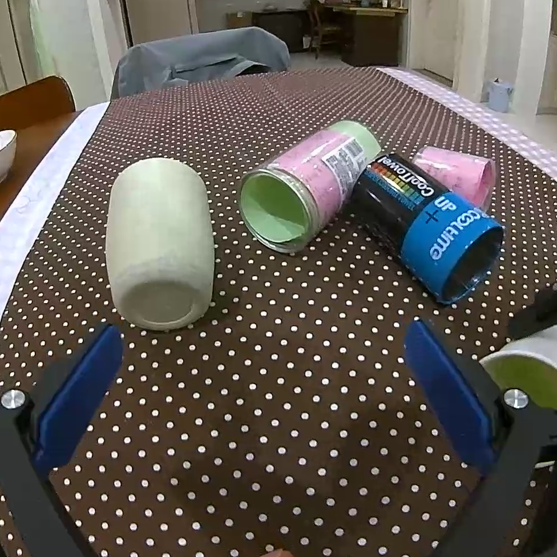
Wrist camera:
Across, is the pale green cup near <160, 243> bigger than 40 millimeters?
yes

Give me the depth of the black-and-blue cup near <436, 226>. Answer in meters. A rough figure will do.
0.20 meters

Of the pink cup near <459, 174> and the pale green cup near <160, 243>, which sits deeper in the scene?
the pink cup

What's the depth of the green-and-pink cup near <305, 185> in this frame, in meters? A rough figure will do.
0.23 meters

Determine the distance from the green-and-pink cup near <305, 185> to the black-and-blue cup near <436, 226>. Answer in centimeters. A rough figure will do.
9 centimeters

